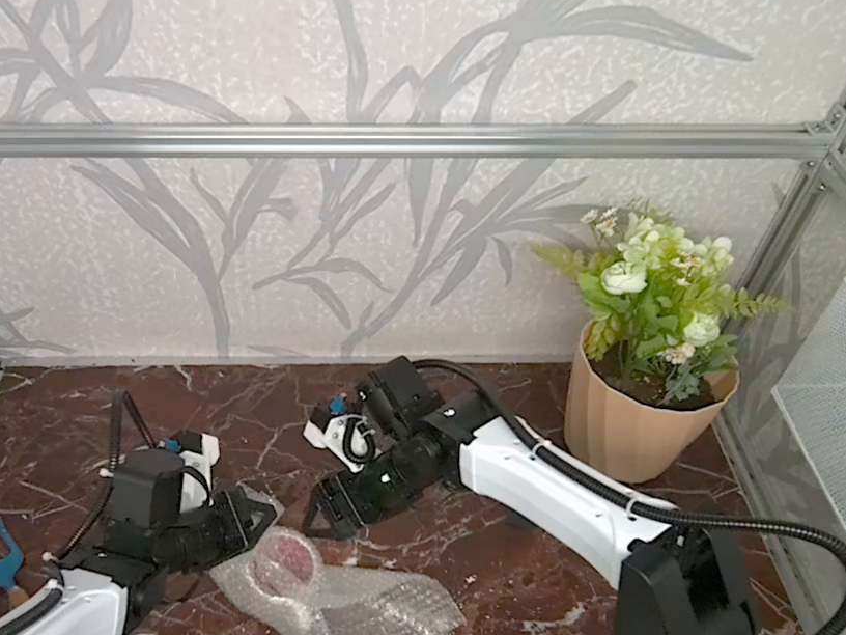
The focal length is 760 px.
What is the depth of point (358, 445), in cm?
83.1
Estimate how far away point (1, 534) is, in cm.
102.7
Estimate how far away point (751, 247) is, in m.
1.110
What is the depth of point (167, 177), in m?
1.020
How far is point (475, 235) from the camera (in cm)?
109.7
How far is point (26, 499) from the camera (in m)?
1.073
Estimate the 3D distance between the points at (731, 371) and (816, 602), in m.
0.334
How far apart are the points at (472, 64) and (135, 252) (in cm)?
52.6
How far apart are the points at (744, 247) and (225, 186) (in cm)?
75.3
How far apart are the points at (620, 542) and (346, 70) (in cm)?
65.7
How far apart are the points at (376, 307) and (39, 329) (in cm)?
53.8
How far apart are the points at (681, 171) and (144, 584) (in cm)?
87.6
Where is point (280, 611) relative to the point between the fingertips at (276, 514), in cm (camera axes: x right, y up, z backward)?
0.5, -11.4, -0.5
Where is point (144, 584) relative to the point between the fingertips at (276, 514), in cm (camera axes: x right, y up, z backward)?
-10.3, -3.8, 21.5
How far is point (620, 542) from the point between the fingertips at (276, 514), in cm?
42.6
